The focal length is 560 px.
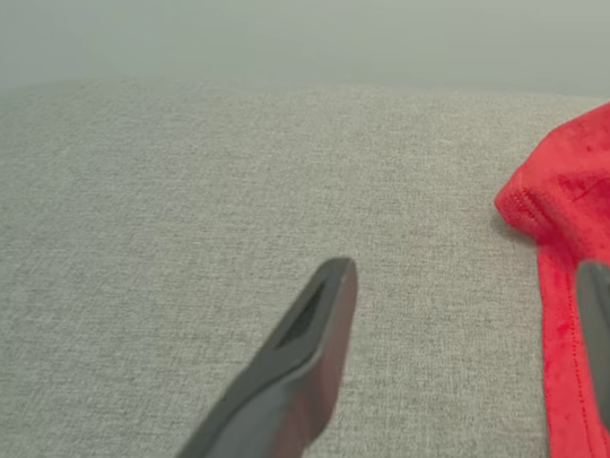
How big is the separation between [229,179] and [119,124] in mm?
113

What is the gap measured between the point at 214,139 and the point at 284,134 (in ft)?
0.14

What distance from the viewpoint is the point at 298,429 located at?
0.08 meters

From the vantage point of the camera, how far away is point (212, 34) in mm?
750

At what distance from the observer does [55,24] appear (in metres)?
0.79

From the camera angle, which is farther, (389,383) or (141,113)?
(141,113)

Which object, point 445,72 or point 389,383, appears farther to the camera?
point 445,72

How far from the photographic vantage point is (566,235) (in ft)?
0.72

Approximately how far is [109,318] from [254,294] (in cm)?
5.6

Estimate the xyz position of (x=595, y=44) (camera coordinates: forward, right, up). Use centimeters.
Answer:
(64.3, 36.4, 23.8)

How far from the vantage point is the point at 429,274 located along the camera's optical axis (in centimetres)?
23.5

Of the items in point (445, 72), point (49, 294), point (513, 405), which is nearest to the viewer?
point (513, 405)

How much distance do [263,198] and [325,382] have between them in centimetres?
21.5

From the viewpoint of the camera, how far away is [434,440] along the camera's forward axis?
0.579 ft

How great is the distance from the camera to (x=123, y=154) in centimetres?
35.3

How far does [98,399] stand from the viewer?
211 mm

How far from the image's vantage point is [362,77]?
738mm

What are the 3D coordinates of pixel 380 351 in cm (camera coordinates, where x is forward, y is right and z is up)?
(20.7, 2.8, -4.6)

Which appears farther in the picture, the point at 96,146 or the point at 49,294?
the point at 96,146

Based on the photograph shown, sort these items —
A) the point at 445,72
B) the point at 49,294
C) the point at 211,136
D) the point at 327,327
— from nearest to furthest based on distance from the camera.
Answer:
1. the point at 327,327
2. the point at 49,294
3. the point at 211,136
4. the point at 445,72

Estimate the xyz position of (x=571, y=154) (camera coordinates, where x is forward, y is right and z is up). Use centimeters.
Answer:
(22.9, 11.8, 3.4)

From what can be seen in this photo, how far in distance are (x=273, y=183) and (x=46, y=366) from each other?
135 mm

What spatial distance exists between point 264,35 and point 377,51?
14.3 cm
